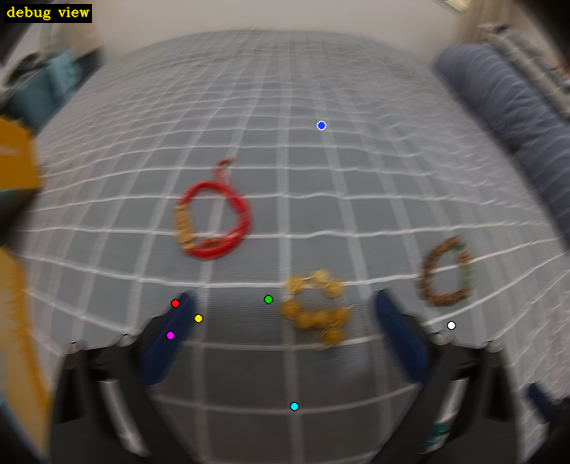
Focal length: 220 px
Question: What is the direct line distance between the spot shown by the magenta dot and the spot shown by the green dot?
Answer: About 0.060 meters

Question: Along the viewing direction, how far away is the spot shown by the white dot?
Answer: About 0.111 meters

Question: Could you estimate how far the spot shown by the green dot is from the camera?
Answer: About 0.123 meters

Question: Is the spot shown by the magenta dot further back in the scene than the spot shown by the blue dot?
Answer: No

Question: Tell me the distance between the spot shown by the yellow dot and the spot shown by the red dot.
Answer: About 0.024 meters

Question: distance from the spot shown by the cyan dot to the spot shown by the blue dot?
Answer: About 0.275 meters

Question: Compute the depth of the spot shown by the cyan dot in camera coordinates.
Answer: About 0.088 meters

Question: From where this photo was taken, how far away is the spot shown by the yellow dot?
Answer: About 0.113 meters

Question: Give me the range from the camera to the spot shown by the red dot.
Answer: About 0.095 meters

